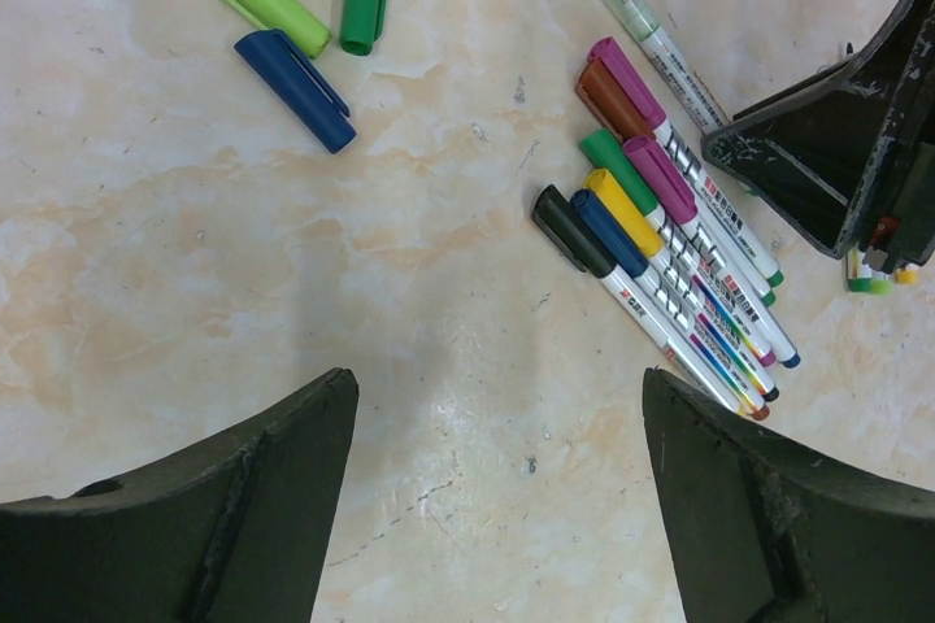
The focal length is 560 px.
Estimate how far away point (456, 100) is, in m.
0.205
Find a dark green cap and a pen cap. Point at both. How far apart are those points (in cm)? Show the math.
Dark green cap: at (364, 29), depth ≈ 18.2 cm
Pen cap: at (268, 51), depth ≈ 16.7 cm
Gap across the image ≈ 2.9 cm
Depth gap = 18.2 - 16.7 = 1.5 cm
Distance = √(gap across the image² + depth gap²) = √(2.9² + 1.5²) = 3.3 cm
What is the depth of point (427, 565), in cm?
19.9
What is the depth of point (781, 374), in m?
0.281
